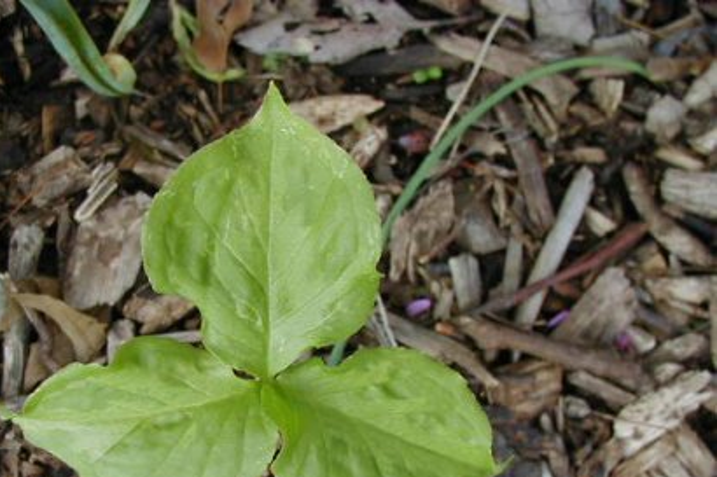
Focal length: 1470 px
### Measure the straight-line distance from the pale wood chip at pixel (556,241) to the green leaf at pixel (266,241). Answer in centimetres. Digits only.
16.6

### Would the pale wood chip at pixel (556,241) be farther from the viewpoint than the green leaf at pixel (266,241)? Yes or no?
Yes

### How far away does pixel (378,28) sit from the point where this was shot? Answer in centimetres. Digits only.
52.2

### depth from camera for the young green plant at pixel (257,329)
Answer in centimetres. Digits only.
38.6

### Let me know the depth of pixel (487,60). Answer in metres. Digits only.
0.525

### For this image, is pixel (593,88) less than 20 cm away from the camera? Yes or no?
No

